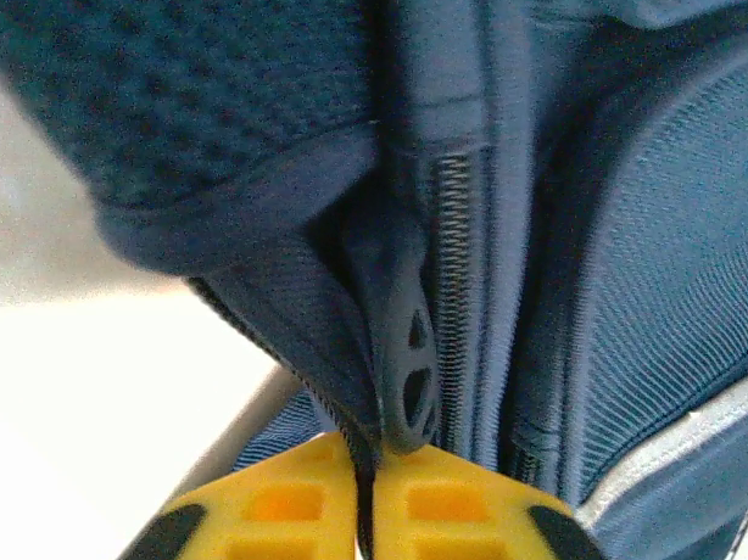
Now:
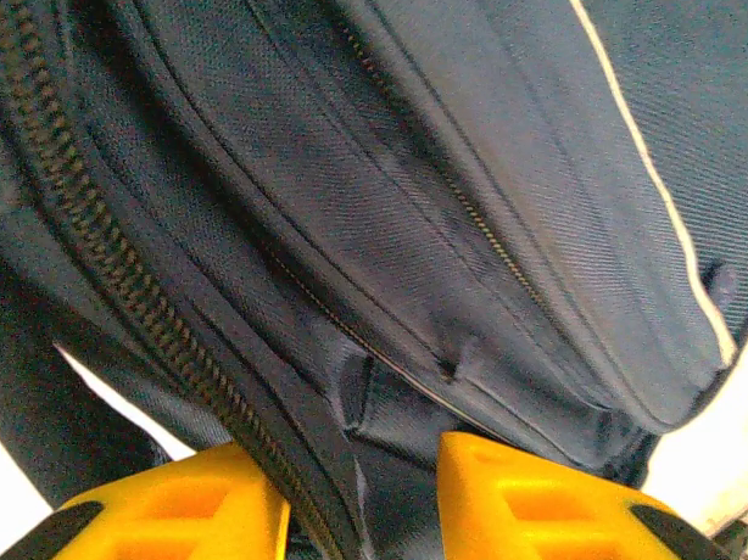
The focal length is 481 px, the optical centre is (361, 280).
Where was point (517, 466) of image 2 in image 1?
on the gripper
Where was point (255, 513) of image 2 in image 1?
on the gripper
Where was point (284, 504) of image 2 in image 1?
on the gripper
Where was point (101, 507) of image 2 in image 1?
on the gripper
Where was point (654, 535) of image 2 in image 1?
on the gripper
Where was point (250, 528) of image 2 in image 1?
on the gripper
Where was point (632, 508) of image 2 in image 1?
on the gripper
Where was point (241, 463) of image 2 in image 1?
on the gripper
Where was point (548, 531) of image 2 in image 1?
on the gripper
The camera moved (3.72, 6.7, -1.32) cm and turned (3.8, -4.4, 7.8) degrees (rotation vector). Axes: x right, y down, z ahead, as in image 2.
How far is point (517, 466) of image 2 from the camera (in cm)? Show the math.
Match in image 1: it moves with the camera, so can't triangulate
Estimated depth ≈ 7.5 cm
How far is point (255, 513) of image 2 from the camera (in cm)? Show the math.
Match in image 1: it moves with the camera, so can't triangulate
Estimated depth ≈ 6.6 cm
